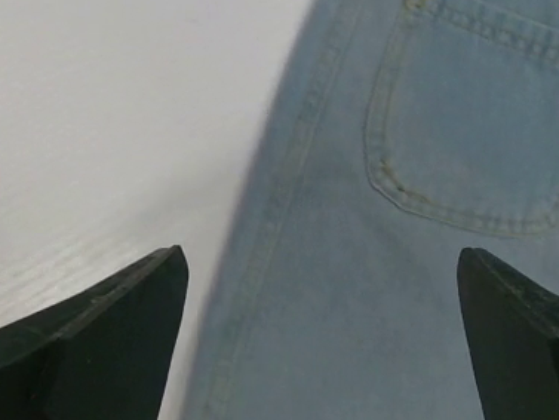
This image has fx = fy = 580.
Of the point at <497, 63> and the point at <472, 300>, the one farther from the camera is the point at <497, 63>.
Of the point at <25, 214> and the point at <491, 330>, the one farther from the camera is the point at <25, 214>.
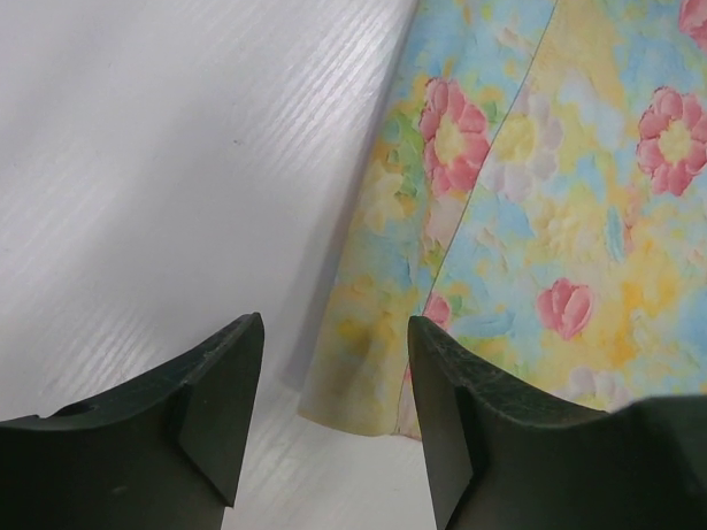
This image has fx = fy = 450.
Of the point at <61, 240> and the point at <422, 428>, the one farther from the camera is the point at <61, 240>.
